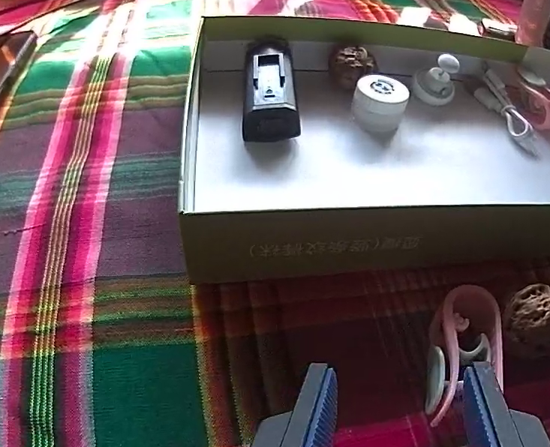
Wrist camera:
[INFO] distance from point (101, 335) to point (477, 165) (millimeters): 187
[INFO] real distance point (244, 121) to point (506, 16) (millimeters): 342
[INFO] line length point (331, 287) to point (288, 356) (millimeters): 32
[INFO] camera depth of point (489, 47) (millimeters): 251
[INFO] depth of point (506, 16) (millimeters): 389
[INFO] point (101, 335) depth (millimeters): 148
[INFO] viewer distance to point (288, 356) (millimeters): 147
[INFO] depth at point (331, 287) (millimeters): 164
